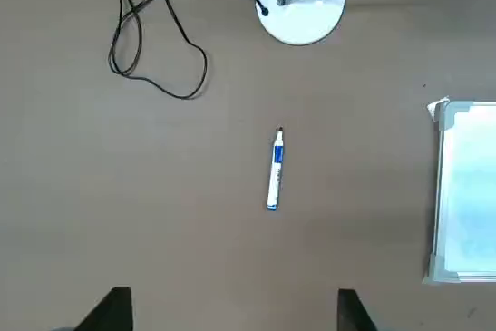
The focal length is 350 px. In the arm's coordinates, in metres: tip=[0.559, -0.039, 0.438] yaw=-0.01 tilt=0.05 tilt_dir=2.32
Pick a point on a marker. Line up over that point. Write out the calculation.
Marker: pixel (275, 167)
Spot straight below the gripper: (263, 186)
Error right in the picture: about 0.019 m
Error up in the picture: about 0.032 m
Picture right, in the arm's axes = (cos(yaw), sin(yaw)) = (cos(-0.01), sin(-0.01)) = (1.000, -0.010)
Picture up, in the arm's axes = (-sin(yaw), cos(yaw)) = (0.010, 1.000)
Move = error right * picture right + error up * picture up = 0.019 * (1.000, -0.010) + 0.032 * (0.010, 1.000) = (0.019, 0.032) m
Goal = tip + move = (0.559, -0.039) + (0.019, 0.032) = (0.578, -0.007) m
Distance to move = sqrt(0.019^2 + 0.032^2) = 0.037 m
Lined up to begin with (within 0.02 m)? 0.037 >= 0.02, so no
